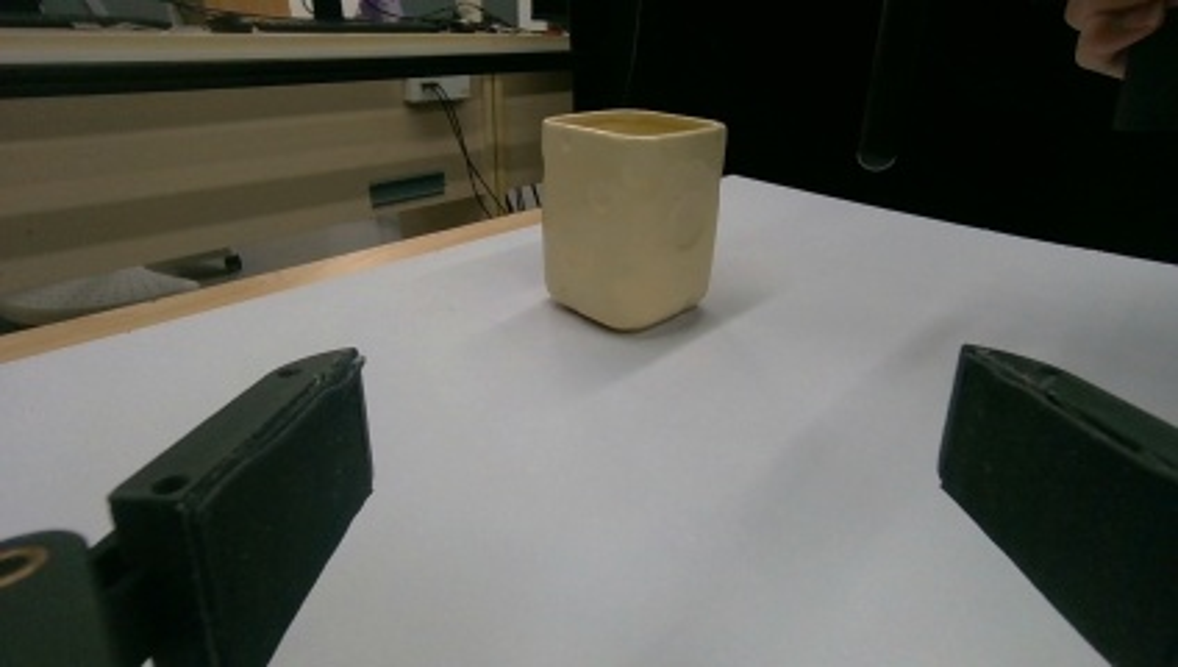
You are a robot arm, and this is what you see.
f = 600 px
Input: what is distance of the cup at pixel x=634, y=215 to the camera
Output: I'd estimate 306 millimetres.
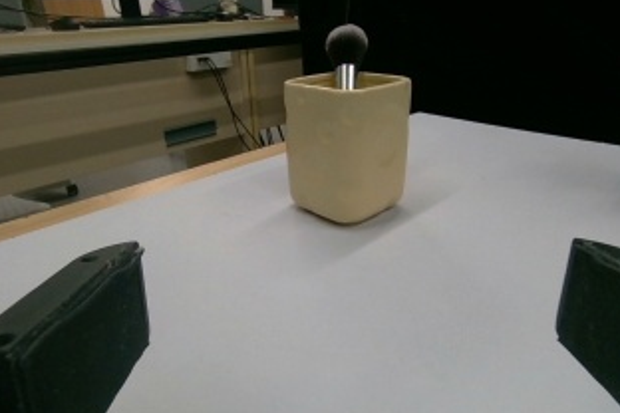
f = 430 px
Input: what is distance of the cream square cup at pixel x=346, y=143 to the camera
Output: I'd estimate 318 millimetres.
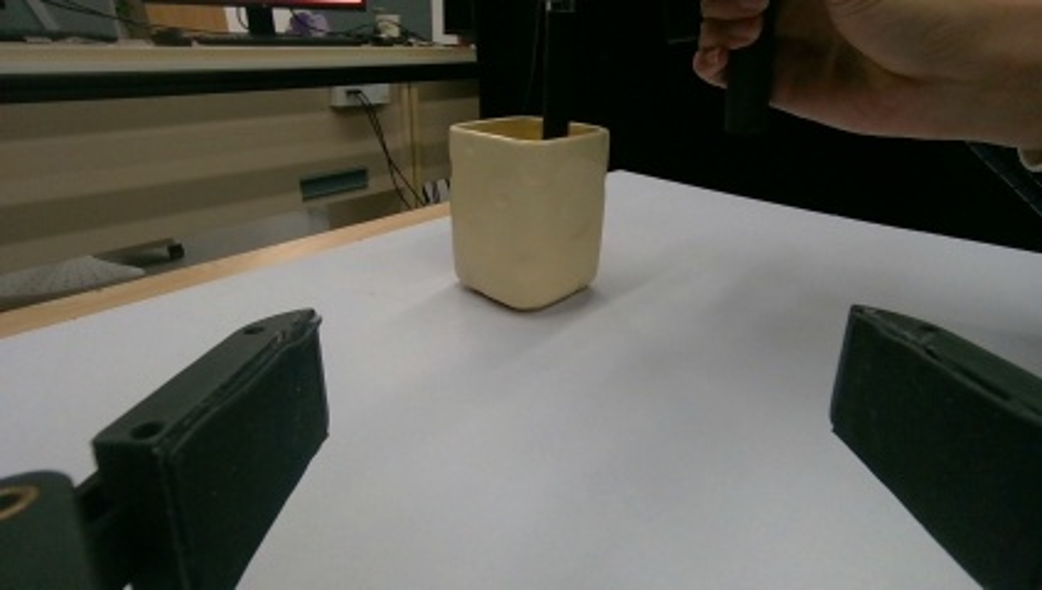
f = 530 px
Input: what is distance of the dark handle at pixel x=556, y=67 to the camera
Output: I'd estimate 317 millimetres.
